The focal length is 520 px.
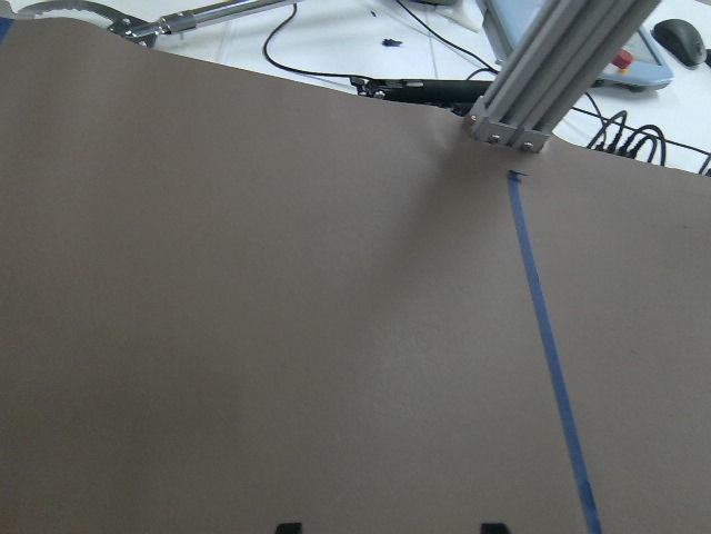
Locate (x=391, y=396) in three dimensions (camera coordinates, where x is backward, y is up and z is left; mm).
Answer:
(-304, -74, -21)

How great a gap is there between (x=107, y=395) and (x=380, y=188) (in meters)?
0.232

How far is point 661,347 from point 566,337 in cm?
8.7

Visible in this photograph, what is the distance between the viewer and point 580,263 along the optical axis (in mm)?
416

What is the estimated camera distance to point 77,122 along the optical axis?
1.118ft

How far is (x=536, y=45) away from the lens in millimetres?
377

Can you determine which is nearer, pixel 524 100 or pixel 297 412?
pixel 297 412

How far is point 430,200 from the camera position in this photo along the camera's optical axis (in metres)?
0.402

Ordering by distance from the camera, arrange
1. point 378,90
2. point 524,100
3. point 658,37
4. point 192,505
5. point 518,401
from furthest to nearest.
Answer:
point 658,37, point 378,90, point 524,100, point 518,401, point 192,505

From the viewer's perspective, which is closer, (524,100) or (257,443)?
(257,443)

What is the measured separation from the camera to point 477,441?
1.000ft

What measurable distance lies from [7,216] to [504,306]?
319 millimetres

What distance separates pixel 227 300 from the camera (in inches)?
12.08

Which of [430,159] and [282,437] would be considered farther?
[430,159]

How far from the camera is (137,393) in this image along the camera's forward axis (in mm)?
267

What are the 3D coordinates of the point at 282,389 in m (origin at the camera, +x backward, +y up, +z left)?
(-0.287, -0.067, 0.041)

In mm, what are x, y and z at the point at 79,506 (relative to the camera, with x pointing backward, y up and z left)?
(-235, -108, 126)

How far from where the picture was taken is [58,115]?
0.339 m

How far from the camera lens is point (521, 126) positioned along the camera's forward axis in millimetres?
437

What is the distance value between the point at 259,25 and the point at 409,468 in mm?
547

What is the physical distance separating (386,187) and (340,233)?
6.2 cm

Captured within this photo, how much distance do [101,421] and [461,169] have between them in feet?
1.042

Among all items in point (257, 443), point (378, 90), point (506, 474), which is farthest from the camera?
point (378, 90)
